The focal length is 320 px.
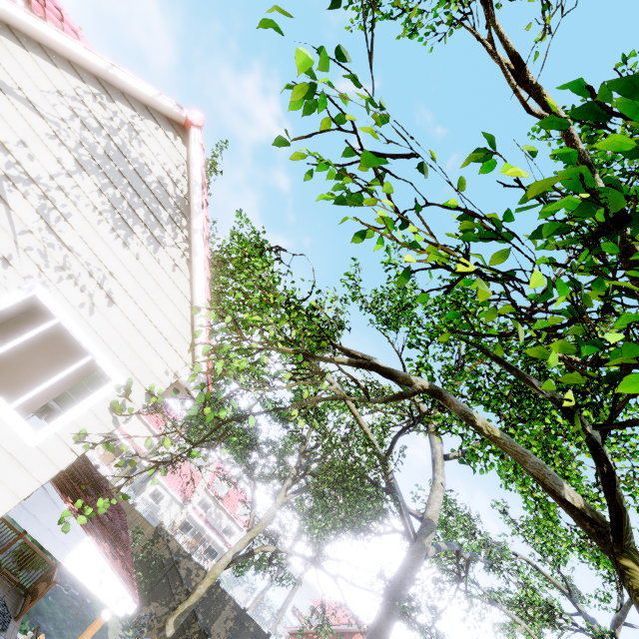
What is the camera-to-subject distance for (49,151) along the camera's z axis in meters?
5.32

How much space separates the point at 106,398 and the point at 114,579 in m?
4.03

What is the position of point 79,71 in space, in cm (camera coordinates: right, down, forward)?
(-435, -450, 579)

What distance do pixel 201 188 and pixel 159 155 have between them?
1.02 m

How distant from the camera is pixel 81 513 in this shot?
6547 mm

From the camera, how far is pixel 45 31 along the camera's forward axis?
17.6ft

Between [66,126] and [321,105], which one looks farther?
[66,126]

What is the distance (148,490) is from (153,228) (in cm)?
4322

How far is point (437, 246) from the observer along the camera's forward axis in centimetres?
280

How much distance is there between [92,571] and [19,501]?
2.94 m

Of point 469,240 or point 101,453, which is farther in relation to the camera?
point 101,453

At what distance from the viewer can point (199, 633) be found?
11891 mm

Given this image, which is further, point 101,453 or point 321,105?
point 101,453

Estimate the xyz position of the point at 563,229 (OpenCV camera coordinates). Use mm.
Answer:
(1122, -415, 1469)

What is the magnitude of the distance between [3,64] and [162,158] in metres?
2.51

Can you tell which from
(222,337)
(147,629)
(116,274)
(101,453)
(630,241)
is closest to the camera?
(630,241)

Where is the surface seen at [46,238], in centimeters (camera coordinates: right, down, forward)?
(-433, -129, 507)

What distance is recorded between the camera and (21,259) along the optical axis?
15.9 ft

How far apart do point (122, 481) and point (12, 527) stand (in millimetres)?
33007

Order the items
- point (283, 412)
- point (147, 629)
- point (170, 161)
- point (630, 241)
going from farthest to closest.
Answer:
point (147, 629) → point (170, 161) → point (283, 412) → point (630, 241)

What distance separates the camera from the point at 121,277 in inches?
217

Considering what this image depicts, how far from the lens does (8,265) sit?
15.6 ft

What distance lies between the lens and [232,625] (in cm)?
2275
